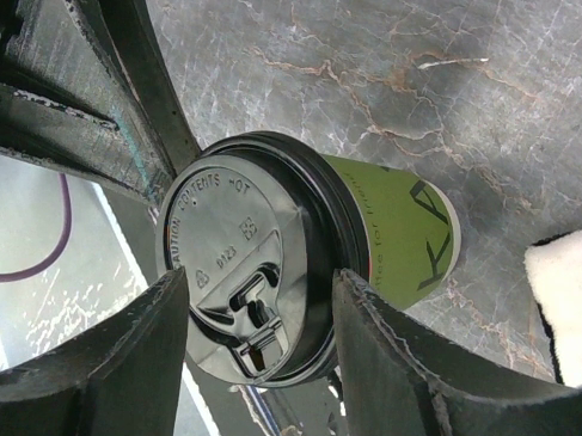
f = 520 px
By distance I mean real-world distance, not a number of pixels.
Going straight from the point at 567,155 to the point at 147,257 covers 308 mm.
Taking depth into account, the point at 141,213 and the point at 300,203 are 291 mm apart.
Comparing the point at 567,155 and the point at 325,352, the smaller distance from the camera belongs to the point at 325,352.
The depth of the point at 300,203 is 152 mm.
The distance between the lens and the point at 141,213 is 414 mm.
